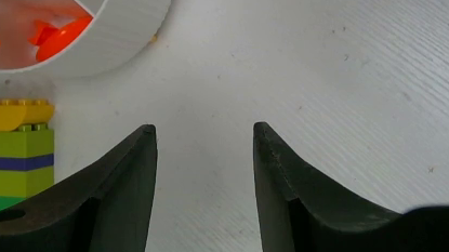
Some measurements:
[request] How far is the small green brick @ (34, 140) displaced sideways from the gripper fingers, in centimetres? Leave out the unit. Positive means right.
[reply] -13.3
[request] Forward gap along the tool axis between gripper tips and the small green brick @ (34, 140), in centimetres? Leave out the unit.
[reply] 8.8
